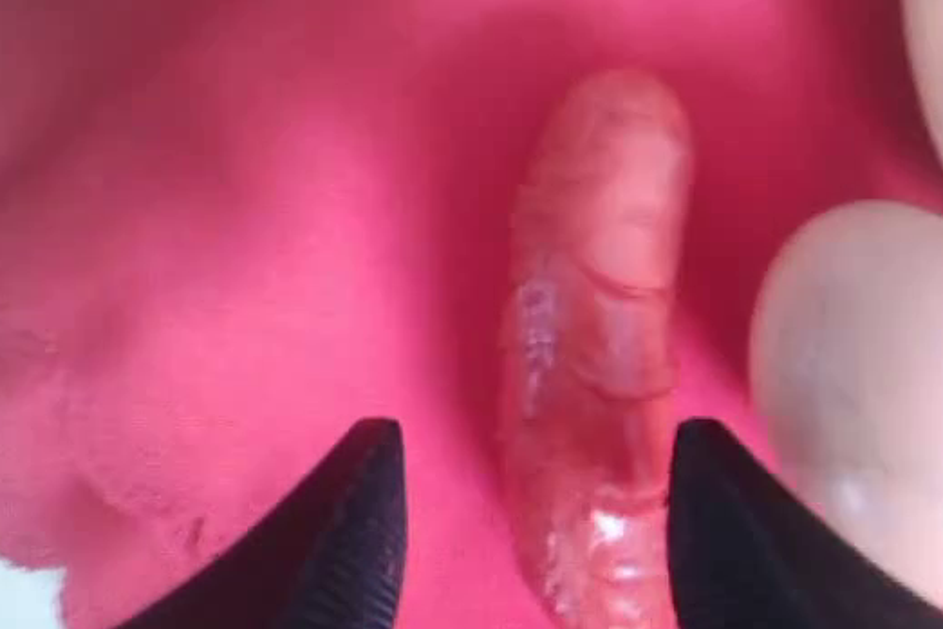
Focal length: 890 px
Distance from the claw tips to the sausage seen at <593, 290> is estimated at 3 centimetres.
